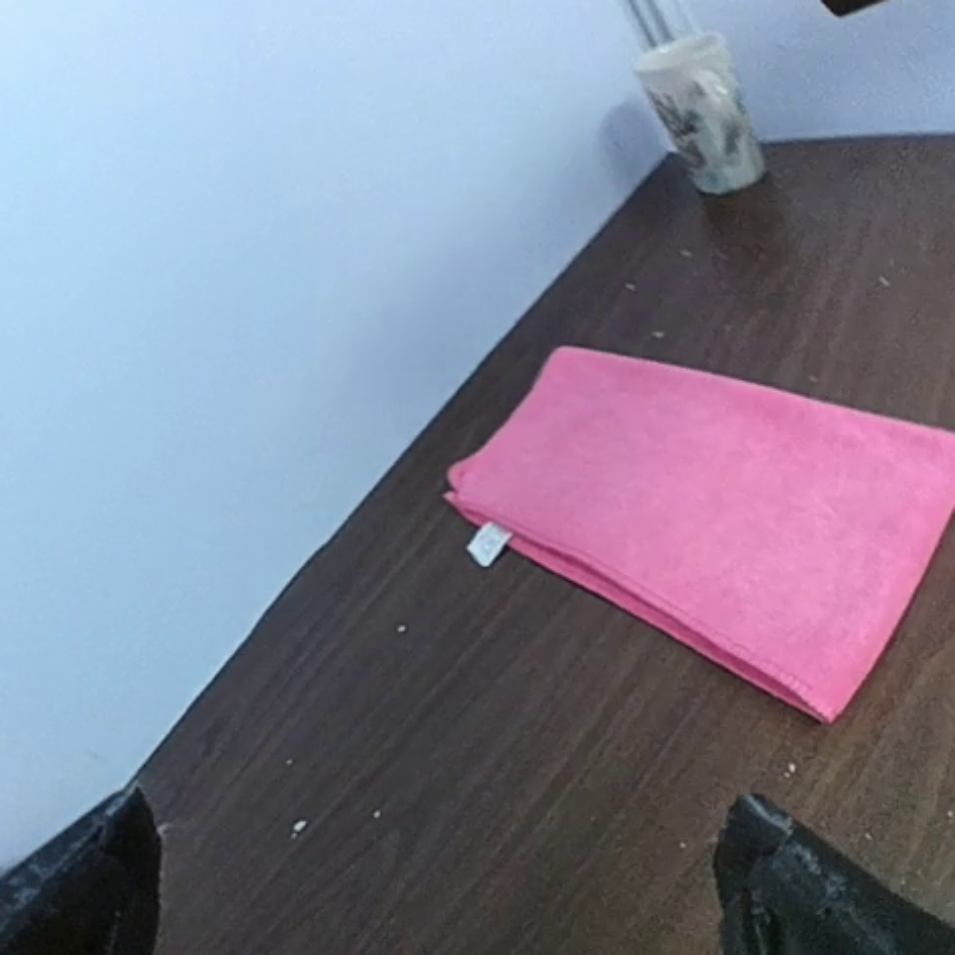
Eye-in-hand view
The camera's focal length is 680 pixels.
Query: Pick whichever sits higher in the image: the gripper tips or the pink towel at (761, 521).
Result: The pink towel at (761, 521)
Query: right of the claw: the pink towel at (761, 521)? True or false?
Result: True
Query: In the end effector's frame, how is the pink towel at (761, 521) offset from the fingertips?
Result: Right: 6.3 inches, then down: 2.2 inches, then forward: 8.5 inches
